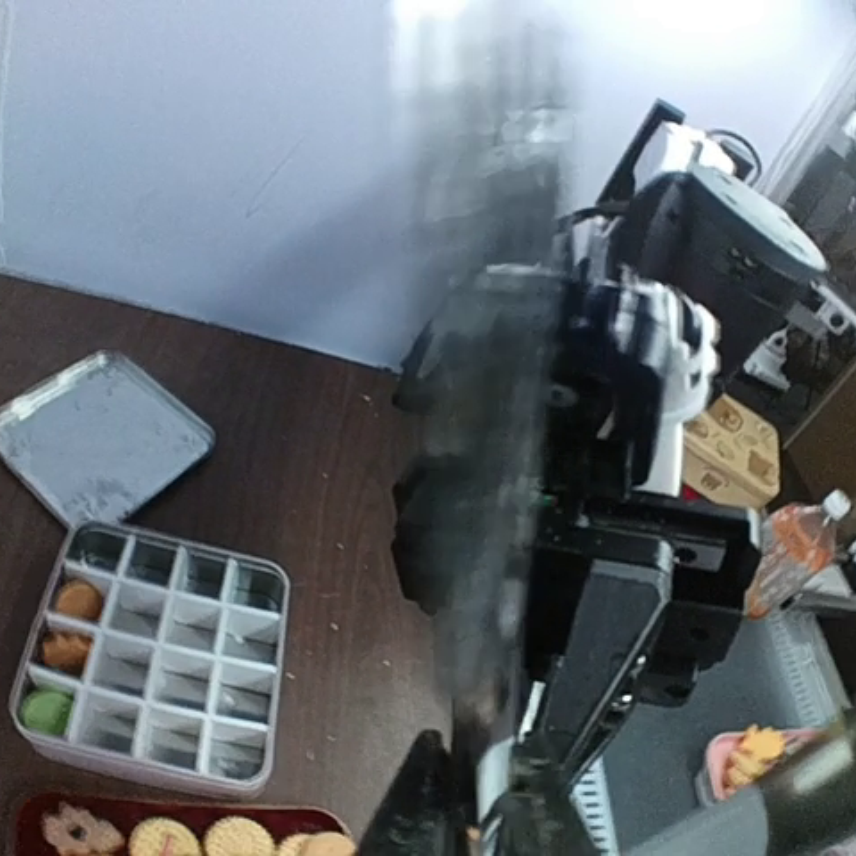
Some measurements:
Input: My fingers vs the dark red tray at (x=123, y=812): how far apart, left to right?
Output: Left: 24.2 centimetres
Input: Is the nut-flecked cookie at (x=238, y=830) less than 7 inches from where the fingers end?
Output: Nope
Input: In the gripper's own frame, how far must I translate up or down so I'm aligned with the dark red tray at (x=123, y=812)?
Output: Down: 27.1 centimetres
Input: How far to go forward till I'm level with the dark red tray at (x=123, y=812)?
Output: 11.6 centimetres
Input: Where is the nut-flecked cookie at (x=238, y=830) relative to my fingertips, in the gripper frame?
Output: Left: 16.4 centimetres / down: 29.0 centimetres / forward: 13.1 centimetres
